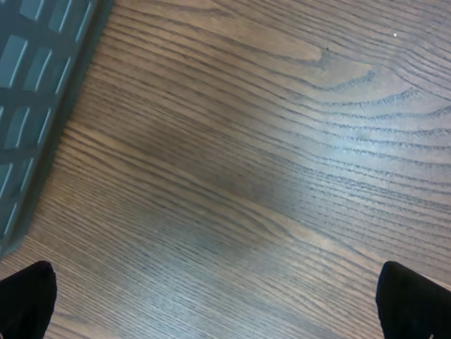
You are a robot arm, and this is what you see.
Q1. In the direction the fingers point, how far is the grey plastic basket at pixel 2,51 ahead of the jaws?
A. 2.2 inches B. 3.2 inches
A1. B

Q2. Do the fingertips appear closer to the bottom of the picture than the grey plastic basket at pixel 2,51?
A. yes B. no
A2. A

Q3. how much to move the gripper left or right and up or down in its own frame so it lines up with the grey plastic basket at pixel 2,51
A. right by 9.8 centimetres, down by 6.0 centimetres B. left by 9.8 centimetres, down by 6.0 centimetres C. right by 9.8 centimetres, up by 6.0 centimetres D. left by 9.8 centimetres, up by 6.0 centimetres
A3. D

